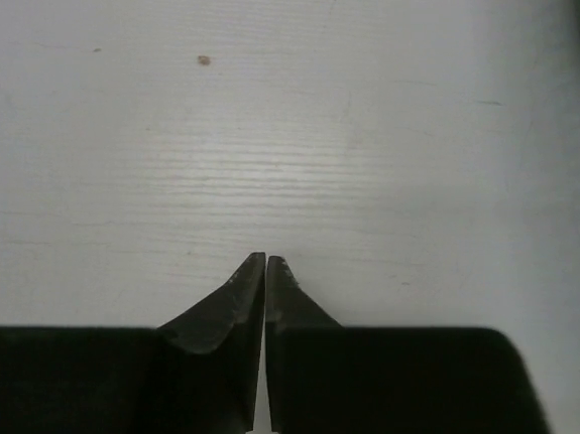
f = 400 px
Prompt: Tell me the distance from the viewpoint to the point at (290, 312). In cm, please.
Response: ~9.1 cm

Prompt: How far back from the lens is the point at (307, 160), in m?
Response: ~0.194 m

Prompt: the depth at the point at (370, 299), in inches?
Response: ~7.3 in

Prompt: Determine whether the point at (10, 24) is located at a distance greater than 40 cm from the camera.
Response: no

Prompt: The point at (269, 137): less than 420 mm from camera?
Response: yes

